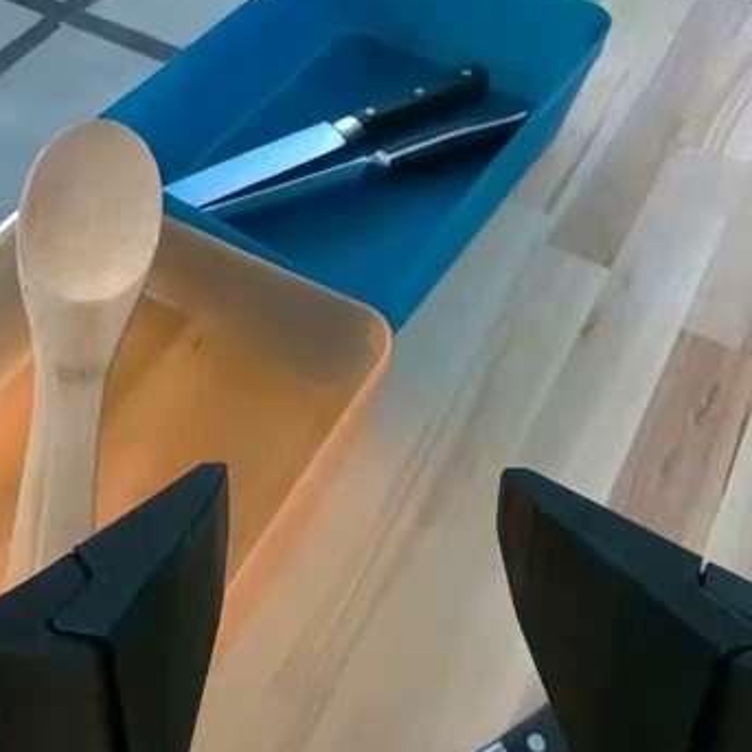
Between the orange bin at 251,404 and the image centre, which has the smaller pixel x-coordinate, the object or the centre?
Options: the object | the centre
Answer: the object
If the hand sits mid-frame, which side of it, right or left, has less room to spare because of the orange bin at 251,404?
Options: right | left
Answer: left
